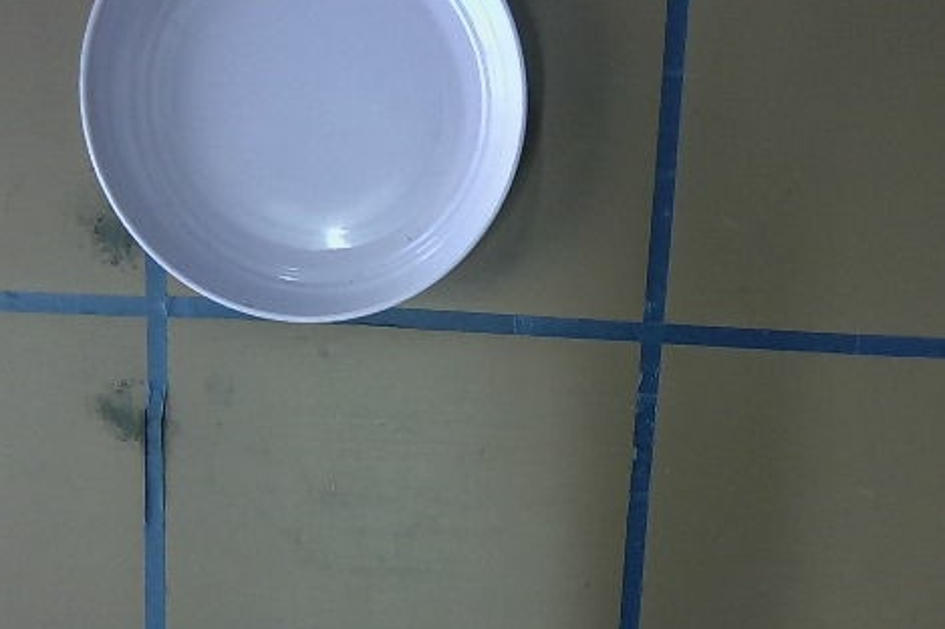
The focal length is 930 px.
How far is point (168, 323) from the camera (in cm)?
45.3
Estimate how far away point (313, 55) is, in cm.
43.1
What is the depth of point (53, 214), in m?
0.45
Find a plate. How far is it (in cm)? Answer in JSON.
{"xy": [305, 81], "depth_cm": 43.2}
